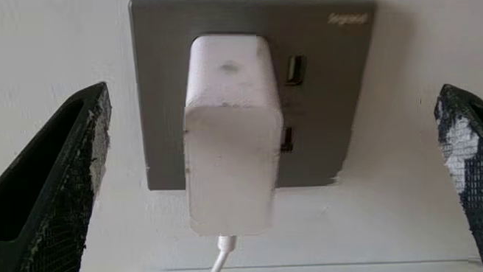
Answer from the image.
A cursor meant for the adapter at pixel 233,142 was placed on the wall socket at pixel 342,68 by mistake. Which direction, as seen in this photo, corrects it: left or right?
Left.
With y measured downward from the top of the image, whose center has the lower y number, the wall socket at pixel 342,68 or the adapter at pixel 233,142?
The wall socket.
